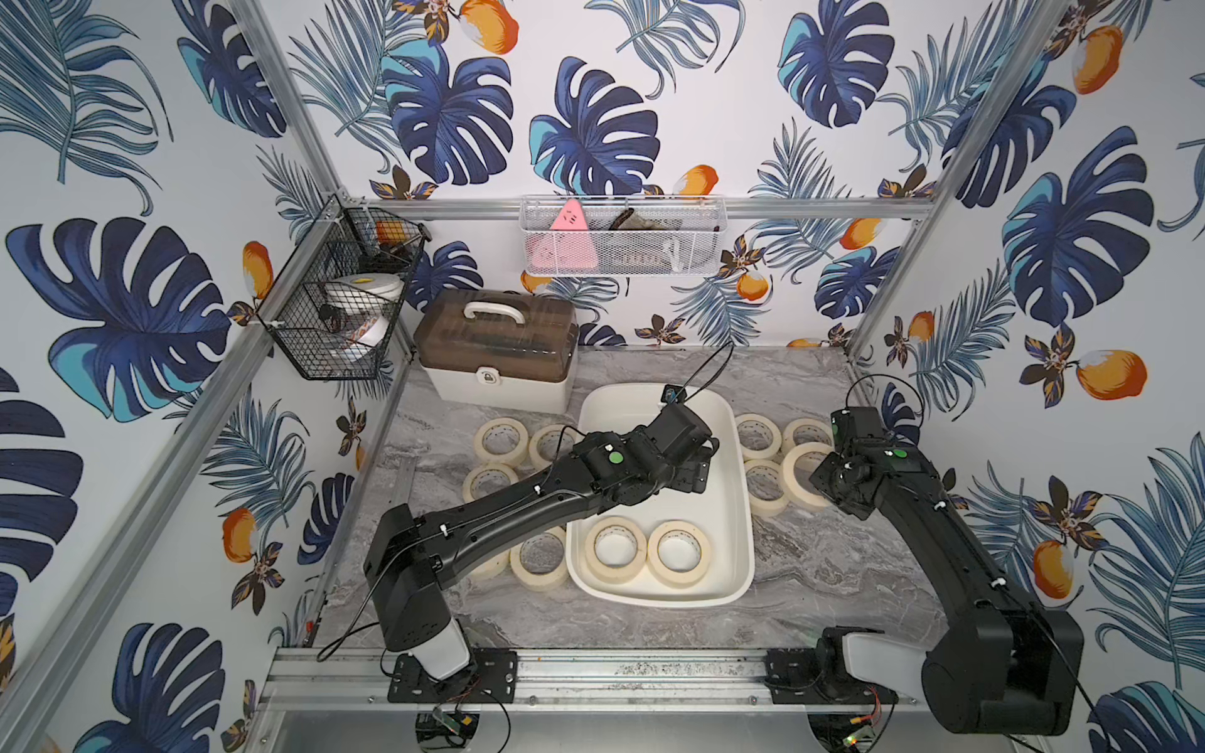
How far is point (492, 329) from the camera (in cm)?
97.5
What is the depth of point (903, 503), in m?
0.54
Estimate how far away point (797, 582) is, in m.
0.86
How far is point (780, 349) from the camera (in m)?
1.26
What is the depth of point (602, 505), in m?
0.51
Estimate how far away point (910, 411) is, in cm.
104.4
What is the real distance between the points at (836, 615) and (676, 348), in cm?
70.7
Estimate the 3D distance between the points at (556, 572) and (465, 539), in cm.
43.8
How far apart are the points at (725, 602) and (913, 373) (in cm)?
67.7
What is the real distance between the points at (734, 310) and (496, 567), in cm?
80.9
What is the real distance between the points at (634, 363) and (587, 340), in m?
0.15
